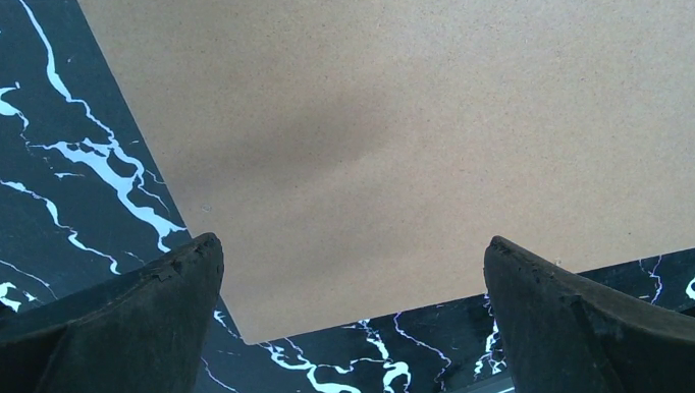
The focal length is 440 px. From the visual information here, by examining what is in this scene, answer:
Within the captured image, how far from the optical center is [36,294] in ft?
0.759

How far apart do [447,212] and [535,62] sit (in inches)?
3.30

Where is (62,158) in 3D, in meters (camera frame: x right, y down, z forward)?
(-0.123, -0.017, 0.192)

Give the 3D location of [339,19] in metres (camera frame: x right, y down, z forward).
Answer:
(-0.003, -0.070, 0.172)

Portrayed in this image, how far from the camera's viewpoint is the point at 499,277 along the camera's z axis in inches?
5.27

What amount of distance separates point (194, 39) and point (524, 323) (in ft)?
0.500

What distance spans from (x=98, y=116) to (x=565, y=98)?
206 millimetres

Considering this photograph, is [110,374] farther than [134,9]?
No

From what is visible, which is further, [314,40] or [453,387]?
[453,387]

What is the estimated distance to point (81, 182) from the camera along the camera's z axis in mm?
199

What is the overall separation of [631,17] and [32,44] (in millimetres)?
242

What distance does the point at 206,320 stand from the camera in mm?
136

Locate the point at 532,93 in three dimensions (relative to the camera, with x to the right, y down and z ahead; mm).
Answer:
(85, -47, 198)

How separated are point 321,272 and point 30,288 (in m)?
0.150

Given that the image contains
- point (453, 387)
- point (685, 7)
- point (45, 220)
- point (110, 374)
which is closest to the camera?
point (110, 374)

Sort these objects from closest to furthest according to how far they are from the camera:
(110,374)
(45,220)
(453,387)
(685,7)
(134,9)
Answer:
1. (110,374)
2. (134,9)
3. (685,7)
4. (45,220)
5. (453,387)

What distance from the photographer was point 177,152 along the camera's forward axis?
196mm

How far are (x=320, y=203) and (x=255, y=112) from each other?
0.055 m

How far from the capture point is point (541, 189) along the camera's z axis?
0.229 m

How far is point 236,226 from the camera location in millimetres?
221

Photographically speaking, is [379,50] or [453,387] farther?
[453,387]

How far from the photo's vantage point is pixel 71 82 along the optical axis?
0.574ft

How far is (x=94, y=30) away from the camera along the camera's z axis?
0.542 ft
